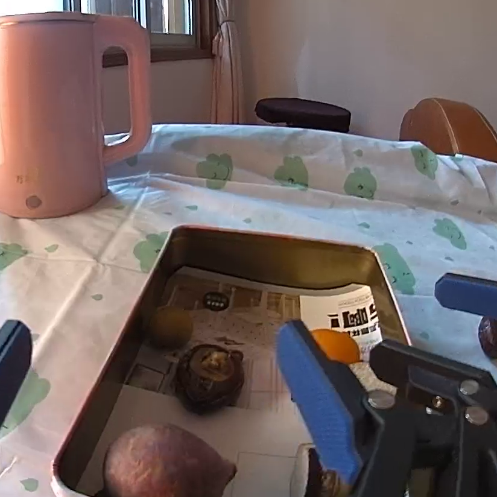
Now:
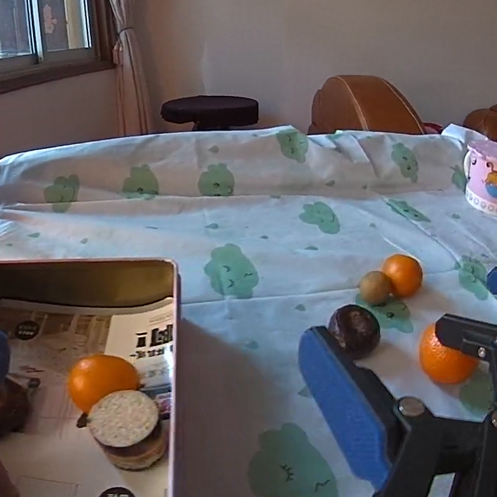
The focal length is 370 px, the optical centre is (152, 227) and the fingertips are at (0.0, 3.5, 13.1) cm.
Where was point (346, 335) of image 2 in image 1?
[496, 334]
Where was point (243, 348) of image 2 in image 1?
[418, 337]
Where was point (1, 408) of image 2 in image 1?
[228, 380]
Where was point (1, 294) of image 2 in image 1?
[185, 261]
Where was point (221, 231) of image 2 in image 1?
[373, 231]
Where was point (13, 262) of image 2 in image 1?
[213, 229]
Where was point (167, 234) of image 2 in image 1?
[329, 226]
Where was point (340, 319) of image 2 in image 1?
[492, 320]
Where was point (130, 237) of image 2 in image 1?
[295, 223]
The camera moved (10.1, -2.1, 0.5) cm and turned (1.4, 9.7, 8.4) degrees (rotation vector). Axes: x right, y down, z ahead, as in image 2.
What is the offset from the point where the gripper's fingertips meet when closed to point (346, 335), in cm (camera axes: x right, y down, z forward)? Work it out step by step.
Same point in image 1: (496, 334)
Lens distortion: too large to triangulate
Estimated depth ≈ 19.9 cm
Right of the camera ≈ 12.0 cm
Down from the camera ≈ 6.7 cm
Offset = (right, down, depth) - fingertips = (12.0, 6.7, 19.9) - (0.0, 3.5, 13.1) = (12.0, 3.2, 6.8) cm
Between the fingers? no
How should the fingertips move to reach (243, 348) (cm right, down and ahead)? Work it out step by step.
Same point in image 1: (418, 337)
Lens distortion: too large to triangulate
Estimated depth ≈ 22.4 cm
Right of the camera ≈ 5.9 cm
Down from the camera ≈ 7.8 cm
Offset = (right, down, depth) - fingertips = (5.9, 7.8, 22.4) - (0.0, 3.5, 13.1) = (5.9, 4.3, 9.3) cm
Between the fingers? no
